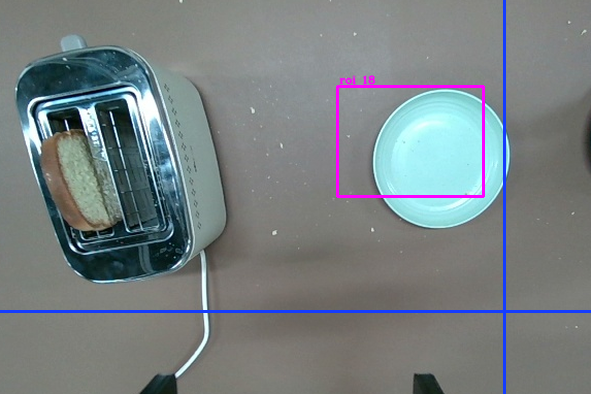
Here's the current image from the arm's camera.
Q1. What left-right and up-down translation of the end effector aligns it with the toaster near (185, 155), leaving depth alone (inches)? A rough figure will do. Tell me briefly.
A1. Translate 6 inches to the left and 5 inches up.

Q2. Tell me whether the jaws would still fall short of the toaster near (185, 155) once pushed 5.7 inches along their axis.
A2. yes

